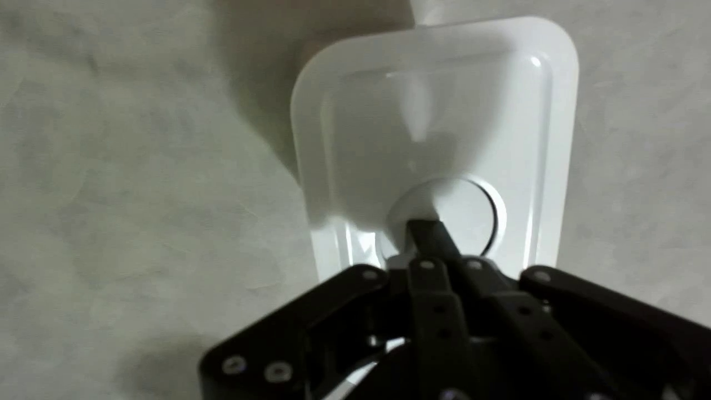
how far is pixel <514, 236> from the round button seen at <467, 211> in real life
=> ~2.6cm
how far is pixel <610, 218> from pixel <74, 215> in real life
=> ~46.3cm
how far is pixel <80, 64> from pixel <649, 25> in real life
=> ~41.1cm
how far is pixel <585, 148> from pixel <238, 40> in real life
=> ~29.4cm
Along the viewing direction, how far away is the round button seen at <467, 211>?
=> ~17.2cm
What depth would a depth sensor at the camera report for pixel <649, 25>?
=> ~31.4cm
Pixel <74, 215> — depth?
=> ~30.7cm
